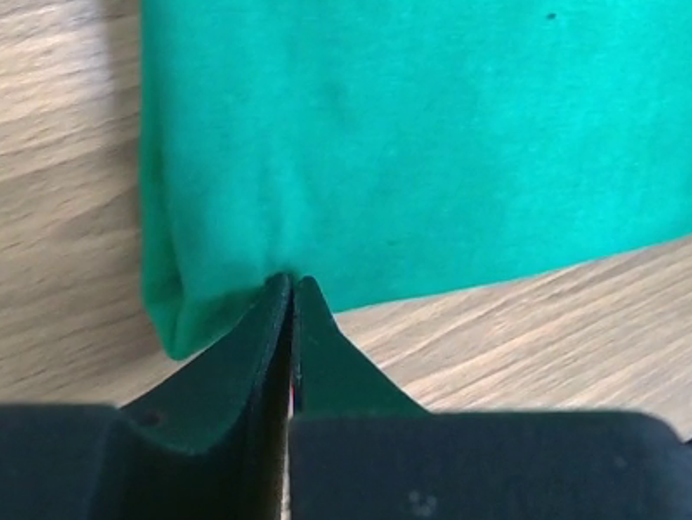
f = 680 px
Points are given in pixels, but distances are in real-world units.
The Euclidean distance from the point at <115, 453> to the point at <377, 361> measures 15.2 centimeters.
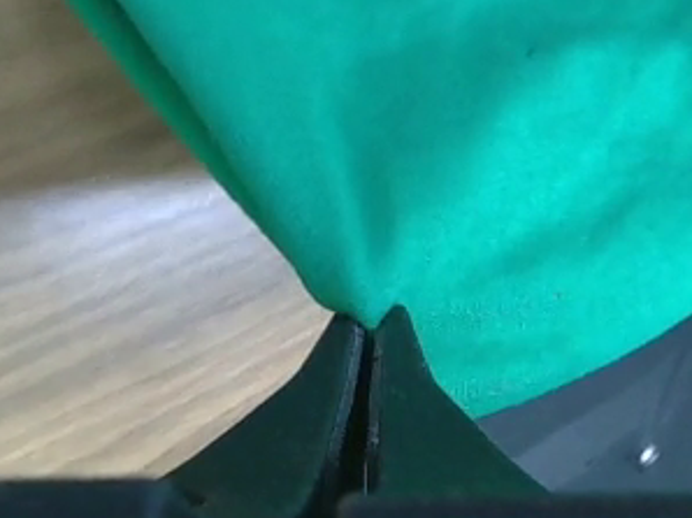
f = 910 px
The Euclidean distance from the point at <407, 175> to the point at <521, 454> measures 19.7 centimeters.
